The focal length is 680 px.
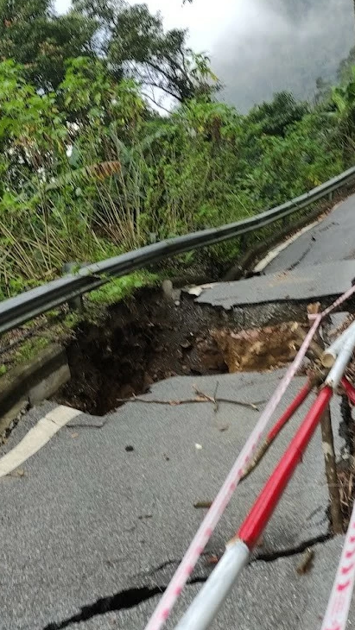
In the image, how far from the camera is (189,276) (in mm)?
8442

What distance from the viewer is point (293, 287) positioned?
6941 millimetres

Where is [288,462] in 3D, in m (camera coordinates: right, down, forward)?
(0.27, 0.36, 1.61)

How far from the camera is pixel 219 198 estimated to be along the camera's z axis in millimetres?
10197

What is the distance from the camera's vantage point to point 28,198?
7.65 metres

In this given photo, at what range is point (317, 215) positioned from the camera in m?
12.8

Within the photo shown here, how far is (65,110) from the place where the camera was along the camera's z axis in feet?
28.9

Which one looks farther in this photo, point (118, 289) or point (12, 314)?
point (118, 289)

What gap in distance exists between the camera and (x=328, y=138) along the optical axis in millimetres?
18860

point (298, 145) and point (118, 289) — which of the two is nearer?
point (118, 289)

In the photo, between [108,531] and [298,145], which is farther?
[298,145]

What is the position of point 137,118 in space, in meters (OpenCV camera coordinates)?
(-0.52, -2.57, 9.13)

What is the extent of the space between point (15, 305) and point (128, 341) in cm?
167

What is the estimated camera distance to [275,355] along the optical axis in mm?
5977

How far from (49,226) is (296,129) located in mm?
13566

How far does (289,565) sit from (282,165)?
14004 mm

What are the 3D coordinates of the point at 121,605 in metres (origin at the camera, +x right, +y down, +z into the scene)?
(-0.23, 1.16, 2.63)

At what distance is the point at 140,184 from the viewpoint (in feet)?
28.3

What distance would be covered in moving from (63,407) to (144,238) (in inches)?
152

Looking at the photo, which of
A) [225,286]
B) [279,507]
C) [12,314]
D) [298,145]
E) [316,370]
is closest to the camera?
[316,370]

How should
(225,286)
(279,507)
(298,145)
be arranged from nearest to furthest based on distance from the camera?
(279,507) → (225,286) → (298,145)

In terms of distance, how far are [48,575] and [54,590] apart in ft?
0.40

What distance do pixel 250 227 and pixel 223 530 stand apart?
7251 millimetres
